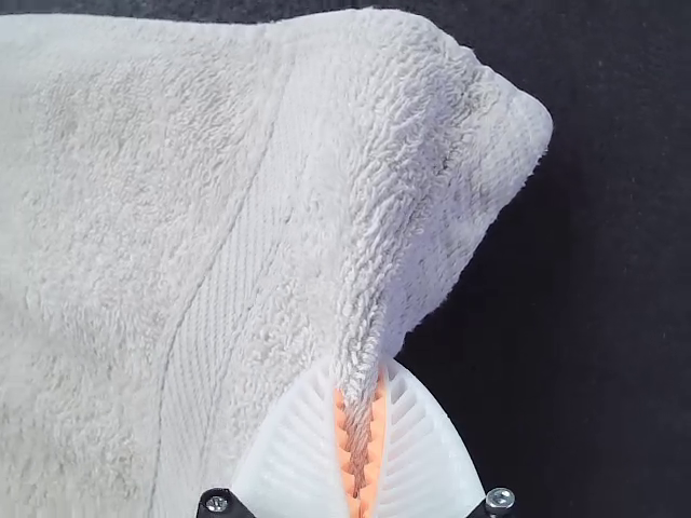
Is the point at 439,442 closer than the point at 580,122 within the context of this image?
Yes

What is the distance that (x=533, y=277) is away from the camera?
0.496 ft

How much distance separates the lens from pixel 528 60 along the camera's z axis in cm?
16.5

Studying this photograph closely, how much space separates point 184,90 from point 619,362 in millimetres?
153

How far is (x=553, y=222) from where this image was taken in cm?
15.3

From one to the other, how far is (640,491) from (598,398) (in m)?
0.030

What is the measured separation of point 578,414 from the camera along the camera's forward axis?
0.141m

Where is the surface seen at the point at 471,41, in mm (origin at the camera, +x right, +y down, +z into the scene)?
(37, -72, 171)

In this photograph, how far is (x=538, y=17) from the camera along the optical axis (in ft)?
0.551

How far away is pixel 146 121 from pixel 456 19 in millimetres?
105

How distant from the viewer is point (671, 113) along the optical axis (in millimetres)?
152

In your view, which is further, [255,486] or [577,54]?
[577,54]

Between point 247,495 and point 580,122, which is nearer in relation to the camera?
point 247,495

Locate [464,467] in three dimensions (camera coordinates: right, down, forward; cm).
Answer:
(2.1, 3.6, 10.3)

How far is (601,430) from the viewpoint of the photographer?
13.8 cm

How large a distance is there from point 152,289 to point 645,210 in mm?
142

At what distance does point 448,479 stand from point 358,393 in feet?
0.088

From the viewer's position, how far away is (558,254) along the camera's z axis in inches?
5.95

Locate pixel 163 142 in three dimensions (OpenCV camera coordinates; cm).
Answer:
(-5.9, -4.0, 17.4)

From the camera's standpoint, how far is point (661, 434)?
0.440ft
